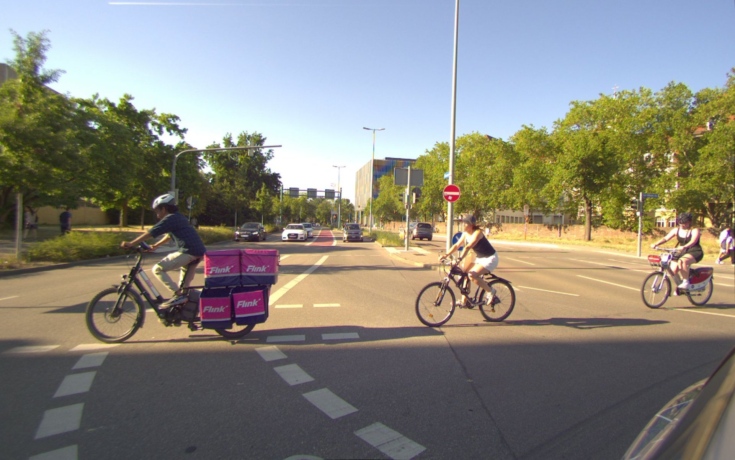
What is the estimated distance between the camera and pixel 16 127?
1088 cm

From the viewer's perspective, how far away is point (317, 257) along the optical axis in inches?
642

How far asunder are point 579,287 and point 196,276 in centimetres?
831

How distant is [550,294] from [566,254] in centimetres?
1280

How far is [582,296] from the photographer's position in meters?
7.75

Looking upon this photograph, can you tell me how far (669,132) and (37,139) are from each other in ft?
182

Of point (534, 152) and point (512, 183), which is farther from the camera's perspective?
point (512, 183)

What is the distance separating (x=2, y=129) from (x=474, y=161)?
67.9 meters

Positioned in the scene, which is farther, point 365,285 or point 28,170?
point 28,170

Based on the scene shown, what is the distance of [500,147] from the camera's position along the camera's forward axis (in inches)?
2322

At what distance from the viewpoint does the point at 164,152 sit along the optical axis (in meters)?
34.8

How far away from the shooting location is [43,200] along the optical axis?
61.2 ft

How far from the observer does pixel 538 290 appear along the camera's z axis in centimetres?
837

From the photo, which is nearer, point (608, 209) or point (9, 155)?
point (9, 155)

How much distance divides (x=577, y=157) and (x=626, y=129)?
1673cm

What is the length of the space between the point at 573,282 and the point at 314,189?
2438 inches

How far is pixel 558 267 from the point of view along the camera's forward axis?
1323 cm

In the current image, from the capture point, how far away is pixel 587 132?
123 feet

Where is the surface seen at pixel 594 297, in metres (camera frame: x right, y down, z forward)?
(4.68, 1.39, 7.68)

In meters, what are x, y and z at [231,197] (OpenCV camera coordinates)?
(-11.86, -2.44, 34.28)

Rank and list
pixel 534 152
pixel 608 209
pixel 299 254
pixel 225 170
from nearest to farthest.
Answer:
pixel 299 254 < pixel 608 209 < pixel 534 152 < pixel 225 170

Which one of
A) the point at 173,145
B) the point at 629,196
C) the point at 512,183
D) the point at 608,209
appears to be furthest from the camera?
the point at 512,183

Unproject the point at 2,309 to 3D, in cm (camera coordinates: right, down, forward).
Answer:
(-601, 134, 635)
